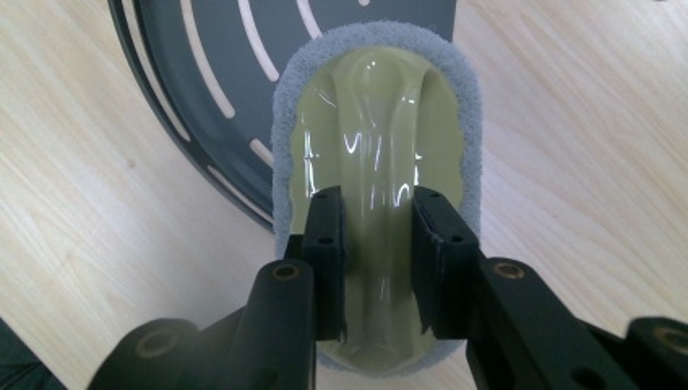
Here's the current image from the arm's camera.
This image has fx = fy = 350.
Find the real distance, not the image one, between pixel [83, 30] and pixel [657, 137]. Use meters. 0.408 meters
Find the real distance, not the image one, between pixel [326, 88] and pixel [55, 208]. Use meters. 0.254 meters
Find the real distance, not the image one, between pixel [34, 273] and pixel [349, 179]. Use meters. 0.286 meters
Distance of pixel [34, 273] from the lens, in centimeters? 25.7 centimeters
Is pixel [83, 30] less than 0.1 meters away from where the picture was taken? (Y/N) N
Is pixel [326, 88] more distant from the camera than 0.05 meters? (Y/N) Y
